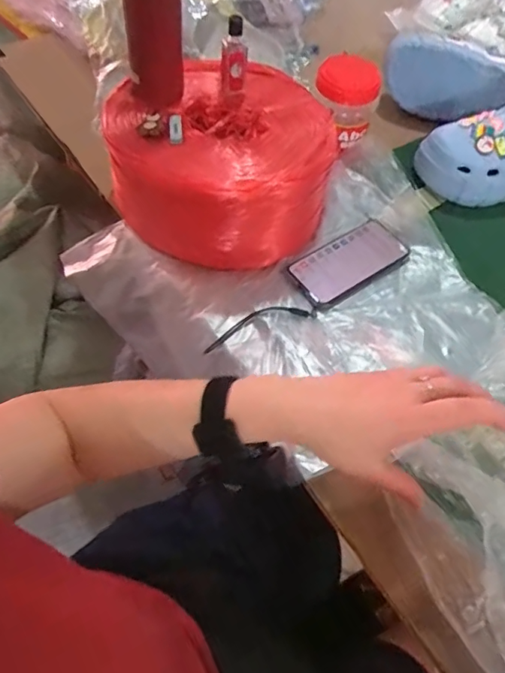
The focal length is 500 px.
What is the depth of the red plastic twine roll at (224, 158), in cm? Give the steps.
Edge pixels: (106, 146), (338, 148)
Real size across the view ~ 30.3 cm
Size in pixels = sqrt((338 - 106)**2 + (148 - 146)**2) = 232 px
Depth = focal length * real size / size in pixels = 500 * 30.3 / 232 = 65.3 cm
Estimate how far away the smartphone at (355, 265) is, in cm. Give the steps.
Edge pixels: (301, 291), (393, 234)
Real size across the view ~ 14.2 cm
Size in pixels = sqrt((393 - 301)**2 + (291 - 234)**2) = 108 px
Depth = focal length * real size / size in pixels = 500 * 14.2 / 108 = 65.7 cm
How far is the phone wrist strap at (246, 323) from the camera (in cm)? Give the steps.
Edge pixels: (204, 350), (316, 311)
Real size across the view ~ 14.1 cm
Size in pixels = sqrt((316 - 204)**2 + (350 - 311)**2) = 119 px
Depth = focal length * real size / size in pixels = 500 * 14.1 / 119 = 59.2 cm
